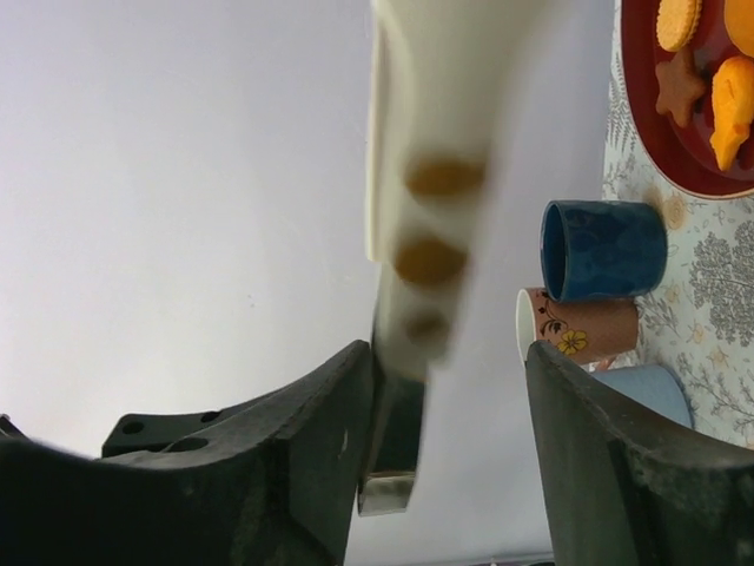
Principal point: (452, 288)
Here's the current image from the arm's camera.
### With x right, y down, z forward as the camera axes, give the position of the dark-blue cup relative to the gripper's fingertips in cm.
(12.2, -6.0, 26.0)

